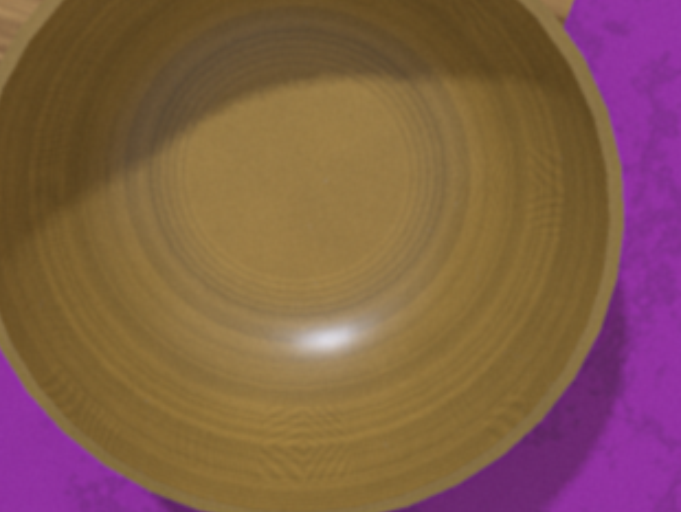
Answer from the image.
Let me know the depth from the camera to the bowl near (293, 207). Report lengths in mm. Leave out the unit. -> 291
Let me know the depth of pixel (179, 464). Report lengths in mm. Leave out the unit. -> 269
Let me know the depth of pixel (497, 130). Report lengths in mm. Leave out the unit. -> 273
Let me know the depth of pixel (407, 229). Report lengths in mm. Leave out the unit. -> 292
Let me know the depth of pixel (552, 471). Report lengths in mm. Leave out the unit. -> 319
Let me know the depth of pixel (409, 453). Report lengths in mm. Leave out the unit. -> 273
